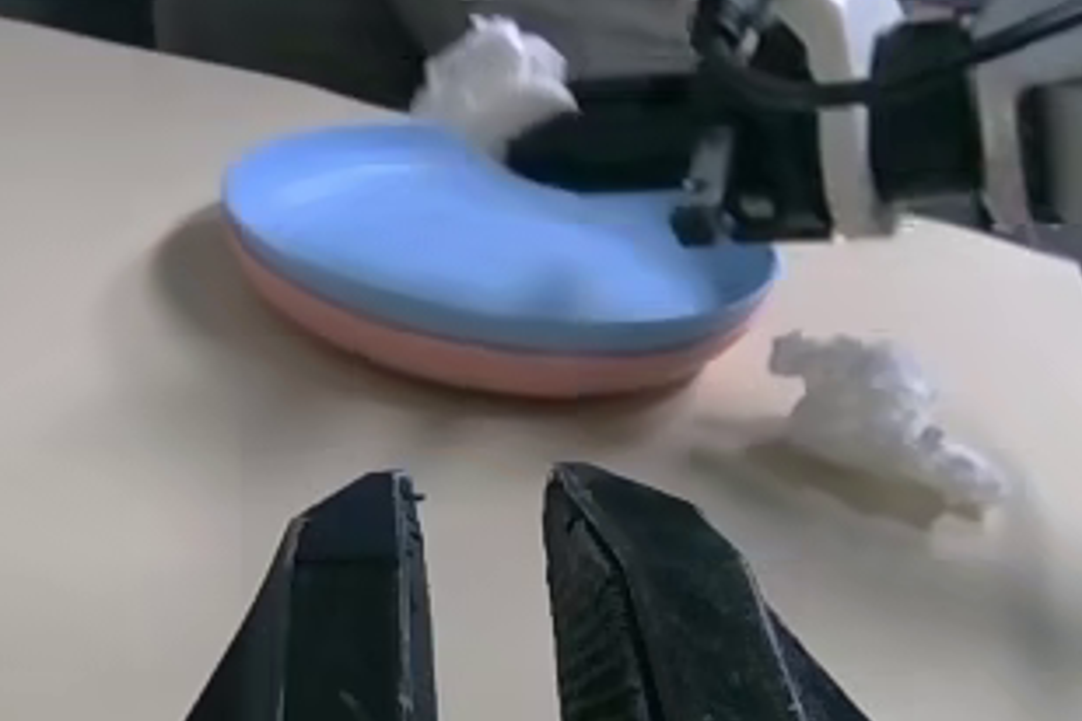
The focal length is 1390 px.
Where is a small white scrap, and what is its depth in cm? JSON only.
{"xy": [863, 411], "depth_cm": 41.1}
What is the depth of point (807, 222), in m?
0.398
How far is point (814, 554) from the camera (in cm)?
38.0
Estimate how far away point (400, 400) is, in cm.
42.4
